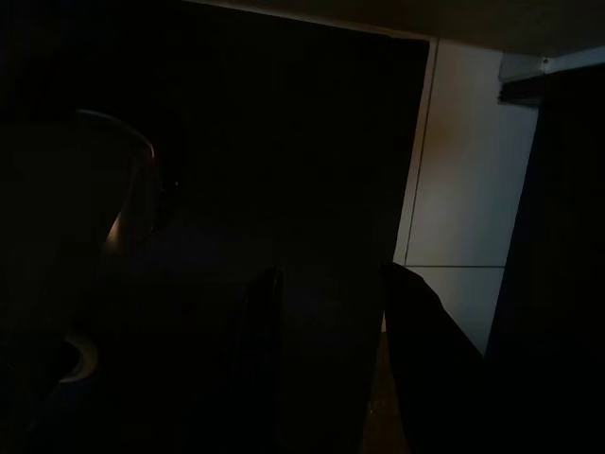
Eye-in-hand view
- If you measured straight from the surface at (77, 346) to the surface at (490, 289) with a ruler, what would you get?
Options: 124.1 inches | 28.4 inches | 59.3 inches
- 28.4 inches
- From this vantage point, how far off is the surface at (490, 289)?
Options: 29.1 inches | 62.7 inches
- 29.1 inches
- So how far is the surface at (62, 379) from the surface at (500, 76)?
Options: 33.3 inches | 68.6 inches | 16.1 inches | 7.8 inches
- 33.3 inches
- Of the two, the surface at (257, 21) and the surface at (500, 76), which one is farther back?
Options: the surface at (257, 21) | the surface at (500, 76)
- the surface at (500, 76)
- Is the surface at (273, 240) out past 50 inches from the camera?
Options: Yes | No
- No
